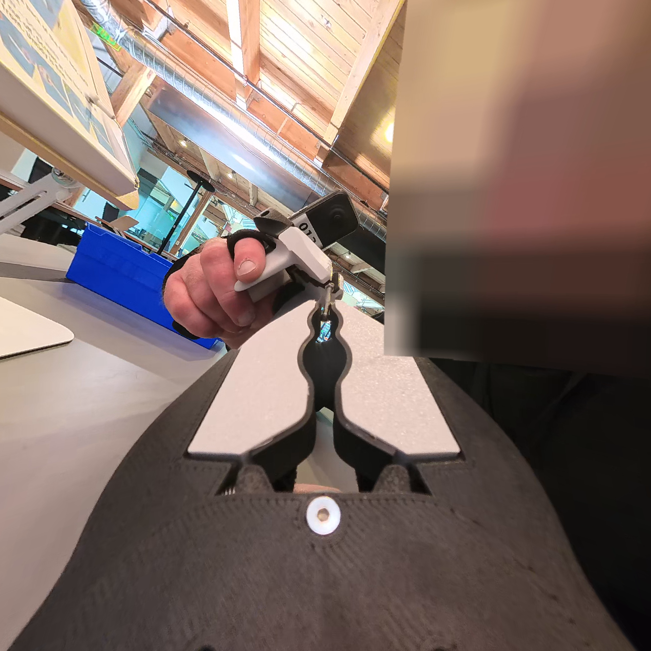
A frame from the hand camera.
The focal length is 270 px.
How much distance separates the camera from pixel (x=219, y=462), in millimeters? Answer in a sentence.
From where the picture was taken, pixel (x=219, y=462) is about 62 mm away.
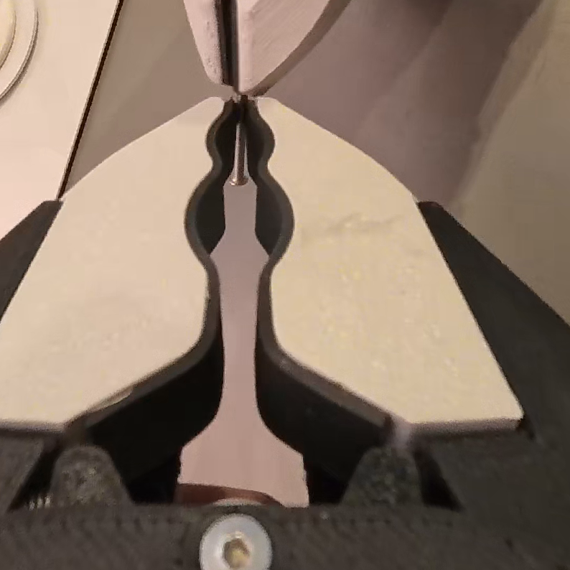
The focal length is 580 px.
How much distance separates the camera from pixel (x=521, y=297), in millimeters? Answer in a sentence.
From where the picture was taken, pixel (x=521, y=297) is about 83 mm away.
